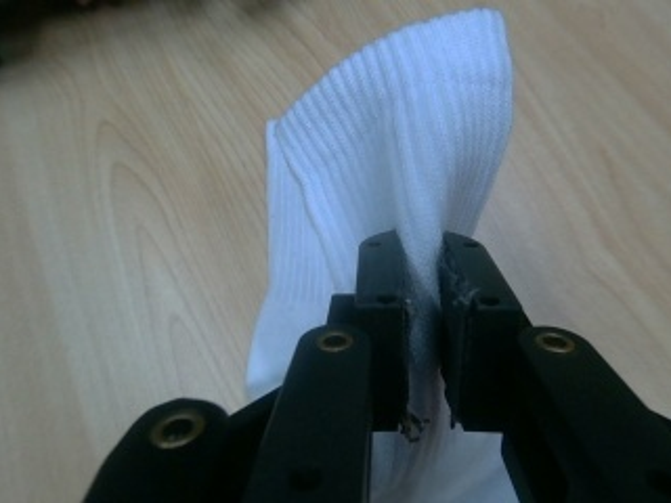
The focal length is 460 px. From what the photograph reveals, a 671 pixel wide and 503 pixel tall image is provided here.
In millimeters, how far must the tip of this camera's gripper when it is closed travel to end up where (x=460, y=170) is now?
32

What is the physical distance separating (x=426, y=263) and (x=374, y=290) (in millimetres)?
22

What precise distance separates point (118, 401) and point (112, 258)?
0.213 ft

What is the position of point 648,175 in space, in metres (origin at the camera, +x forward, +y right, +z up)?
(0.219, 0.160, 0.039)

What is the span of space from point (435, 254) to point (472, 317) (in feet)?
0.092

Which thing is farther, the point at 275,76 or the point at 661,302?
the point at 275,76

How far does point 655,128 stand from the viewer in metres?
0.229

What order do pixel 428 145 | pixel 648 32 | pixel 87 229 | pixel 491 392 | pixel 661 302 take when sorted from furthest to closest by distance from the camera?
pixel 648 32, pixel 87 229, pixel 661 302, pixel 428 145, pixel 491 392

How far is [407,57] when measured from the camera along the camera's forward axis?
11.5cm

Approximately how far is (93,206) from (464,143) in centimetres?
19.0

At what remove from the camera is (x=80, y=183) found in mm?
236

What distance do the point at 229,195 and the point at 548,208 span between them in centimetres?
15.7

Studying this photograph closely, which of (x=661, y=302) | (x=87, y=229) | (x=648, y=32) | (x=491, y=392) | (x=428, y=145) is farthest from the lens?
(x=648, y=32)

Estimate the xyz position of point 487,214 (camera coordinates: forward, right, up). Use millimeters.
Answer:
(217, 74, 18)

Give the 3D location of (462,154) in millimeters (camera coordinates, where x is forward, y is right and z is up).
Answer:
(117, 33, 26)

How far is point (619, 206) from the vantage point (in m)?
0.214

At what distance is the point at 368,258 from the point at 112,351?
15.6 cm

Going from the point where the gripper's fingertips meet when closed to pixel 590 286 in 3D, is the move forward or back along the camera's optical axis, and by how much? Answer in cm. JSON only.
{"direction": "forward", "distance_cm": 8.9}

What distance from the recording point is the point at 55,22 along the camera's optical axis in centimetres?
27.8

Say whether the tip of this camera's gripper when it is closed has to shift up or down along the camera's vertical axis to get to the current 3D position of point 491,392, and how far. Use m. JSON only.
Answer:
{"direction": "down", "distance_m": 0.018}

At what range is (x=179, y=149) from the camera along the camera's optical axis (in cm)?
24.0

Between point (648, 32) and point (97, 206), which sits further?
point (648, 32)

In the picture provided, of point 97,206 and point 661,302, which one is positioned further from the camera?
point 97,206

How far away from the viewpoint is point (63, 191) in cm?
23.5

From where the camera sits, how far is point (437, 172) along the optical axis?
0.359ft

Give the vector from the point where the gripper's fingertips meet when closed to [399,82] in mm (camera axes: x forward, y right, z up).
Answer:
(4, -2, 49)

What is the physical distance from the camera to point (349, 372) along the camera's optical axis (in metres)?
0.065
